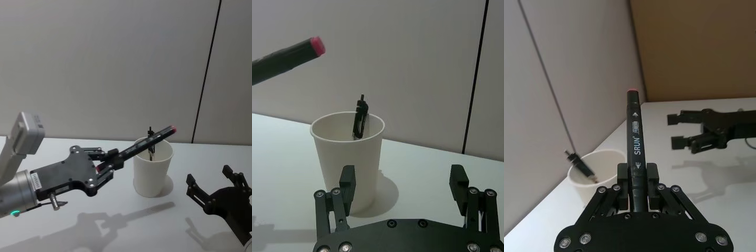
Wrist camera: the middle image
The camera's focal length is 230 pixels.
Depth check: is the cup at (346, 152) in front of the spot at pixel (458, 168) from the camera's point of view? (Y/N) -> N
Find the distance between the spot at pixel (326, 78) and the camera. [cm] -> It's 49.0 centimeters away.
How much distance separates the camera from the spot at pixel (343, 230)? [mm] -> 128 millimeters from the camera.
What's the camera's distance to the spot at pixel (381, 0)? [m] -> About 0.383 meters.
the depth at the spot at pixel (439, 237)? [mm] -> That's 111 millimeters.
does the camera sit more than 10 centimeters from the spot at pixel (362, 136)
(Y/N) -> Y
